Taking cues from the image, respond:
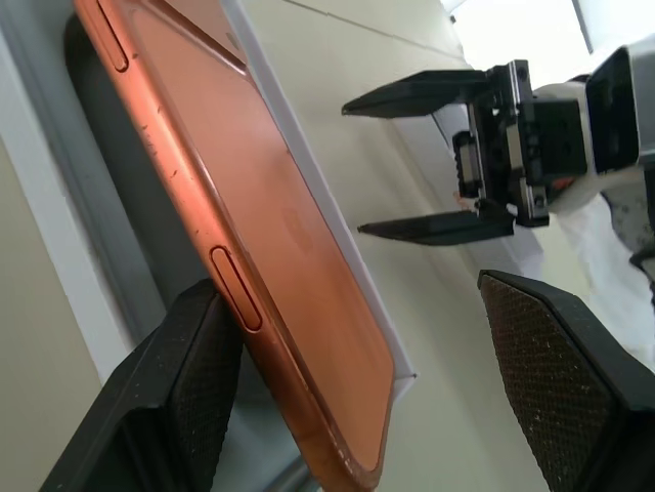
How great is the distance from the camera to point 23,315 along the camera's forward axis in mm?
90

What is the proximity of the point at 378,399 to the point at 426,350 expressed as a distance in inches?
3.96

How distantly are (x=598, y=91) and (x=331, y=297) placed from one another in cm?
14.1

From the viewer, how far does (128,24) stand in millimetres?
77

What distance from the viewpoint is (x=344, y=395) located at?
90 millimetres

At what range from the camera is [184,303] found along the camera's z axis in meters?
0.08

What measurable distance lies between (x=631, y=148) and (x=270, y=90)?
14.6 cm

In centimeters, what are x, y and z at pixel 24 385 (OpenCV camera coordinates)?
(-6.5, 2.9, 8.5)

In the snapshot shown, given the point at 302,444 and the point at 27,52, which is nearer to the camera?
the point at 302,444

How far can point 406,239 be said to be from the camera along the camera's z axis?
0.19m

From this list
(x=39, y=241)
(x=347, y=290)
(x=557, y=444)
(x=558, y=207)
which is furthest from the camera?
(x=558, y=207)

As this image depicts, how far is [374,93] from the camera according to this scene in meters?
0.19

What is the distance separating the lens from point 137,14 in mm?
81

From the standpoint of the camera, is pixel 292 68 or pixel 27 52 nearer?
pixel 27 52

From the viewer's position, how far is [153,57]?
7.9 cm

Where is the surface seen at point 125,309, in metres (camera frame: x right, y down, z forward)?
(-0.050, 0.015, 0.099)

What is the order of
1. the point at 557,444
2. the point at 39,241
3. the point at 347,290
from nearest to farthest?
the point at 557,444 < the point at 39,241 < the point at 347,290

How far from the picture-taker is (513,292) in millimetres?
84

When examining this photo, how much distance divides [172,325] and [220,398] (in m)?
0.02

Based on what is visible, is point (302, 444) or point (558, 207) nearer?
point (302, 444)

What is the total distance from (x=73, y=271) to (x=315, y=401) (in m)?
0.07

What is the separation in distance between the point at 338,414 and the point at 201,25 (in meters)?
0.12

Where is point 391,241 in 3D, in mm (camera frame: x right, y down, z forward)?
(35, -4, 225)
